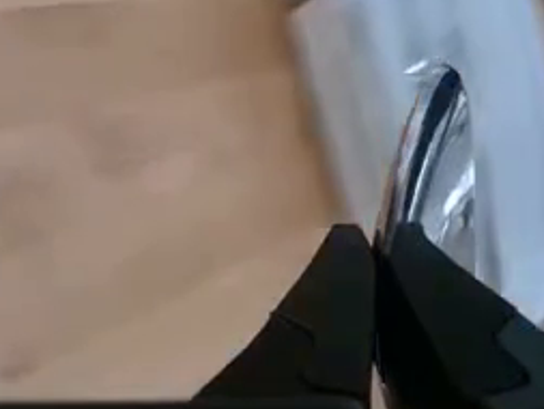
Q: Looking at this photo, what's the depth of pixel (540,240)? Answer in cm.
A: 59.5 cm.
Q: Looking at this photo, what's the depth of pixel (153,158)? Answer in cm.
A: 32.8 cm.
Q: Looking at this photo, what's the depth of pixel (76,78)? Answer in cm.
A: 30.1 cm.
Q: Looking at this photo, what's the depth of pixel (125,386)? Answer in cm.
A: 30.4 cm.
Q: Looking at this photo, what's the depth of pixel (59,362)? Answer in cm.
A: 28.3 cm.
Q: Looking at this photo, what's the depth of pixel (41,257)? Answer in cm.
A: 28.2 cm.
